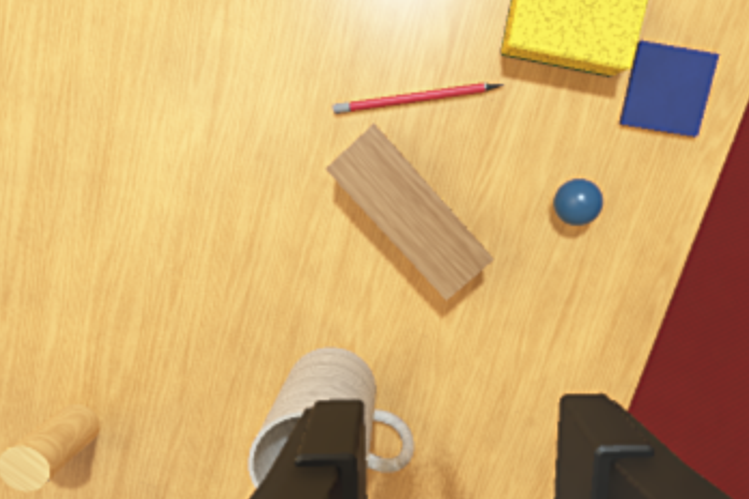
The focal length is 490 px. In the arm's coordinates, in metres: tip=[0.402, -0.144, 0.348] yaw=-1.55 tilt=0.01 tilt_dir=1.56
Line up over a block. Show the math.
Block: at (410, 211)
Where the gripper would land: (416, 224)
Gap right in the picture ~ -0.005 m
Gap up in the picture ~ 0.009 m
Picture right, in the arm's axes = (cos(yaw), sin(yaw)) = (cos(-1.55), sin(-1.55)) = (0.021, -1.000)
Picture up, in the arm's axes = (-sin(yaw), cos(yaw)) = (1.000, 0.021)
Move = gap right * picture right + gap up * picture up = -0.005 * (0.021, -1.000) + 0.009 * (1.000, 0.021) = (0.009, 0.005) m
Target = tip + move = (0.402, -0.144) + (0.009, 0.005) = (0.411, -0.139) m
Distance to move = sqrt(0.009**2 + 0.005**2) = 0.010 m
Lined up to begin with (within 0.02 m)? 0.010 < 0.02, so yes
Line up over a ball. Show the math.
Ball: at (577, 201)
Where the gripper would land: (416, 224)
Gap right in the picture ~ 0.128 m
Gap up in the picture ~ 0.014 m
Picture right, in the arm's axes = (cos(yaw), sin(yaw)) = (cos(-1.55), sin(-1.55)) = (0.021, -1.000)
Picture up, in the arm's axes = (-sin(yaw), cos(yaw)) = (1.000, 0.021)
Move = gap right * picture right + gap up * picture up = 0.128 * (0.021, -1.000) + 0.014 * (1.000, 0.021) = (0.017, -0.128) m
Target = tip + move = (0.402, -0.144) + (0.017, -0.128) = (0.419, -0.272) m
Distance to move = sqrt(0.017**2 + (-0.128)**2) = 0.129 m
Lined up to begin with (within 0.02 m)? 0.129 >= 0.02, so no
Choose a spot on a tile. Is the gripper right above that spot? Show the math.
Tile: at (668, 89)
Where the gripper would land: (416, 224)
Gap right in the picture ~ 0.209 m
Gap up in the picture ~ 0.103 m
Picture right, in the arm's axes = (cos(yaw), sin(yaw)) = (cos(-1.55), sin(-1.55)) = (0.021, -1.000)
Picture up, in the arm's axes = (-sin(yaw), cos(yaw)) = (1.000, 0.021)
Move = gap right * picture right + gap up * picture up = 0.209 * (0.021, -1.000) + 0.103 * (1.000, 0.021) = (0.107, -0.207) m
Target = tip + move = (0.402, -0.144) + (0.107, -0.207) = (0.509, -0.351) m
Distance to move = sqrt(0.107**2 + (-0.207)**2) = 0.233 m
Lined up (within 0.02 m)? 0.233 >= 0.02, so no
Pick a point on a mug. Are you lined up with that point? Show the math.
Mug: at (326, 381)
Where the gripper would land: (416, 224)
Gap right in the picture ~ -0.073 m
Gap up in the picture ~ -0.123 m
Picture right, in the arm's axes = (cos(yaw), sin(yaw)) = (cos(-1.55), sin(-1.55)) = (0.021, -1.000)
Picture up, in the arm's axes = (-sin(yaw), cos(yaw)) = (1.000, 0.021)
Move = gap right * picture right + gap up * picture up = -0.073 * (0.021, -1.000) + (-0.123) * (1.000, 0.021) = (-0.125, 0.070) m
Target = tip + move = (0.402, -0.144) + (-0.125, 0.070) = (0.277, -0.074) m
Distance to move = sqrt((-0.125)**2 + 0.070**2) = 0.143 m
Lined up (within 0.02 m)? 0.143 >= 0.02, so no
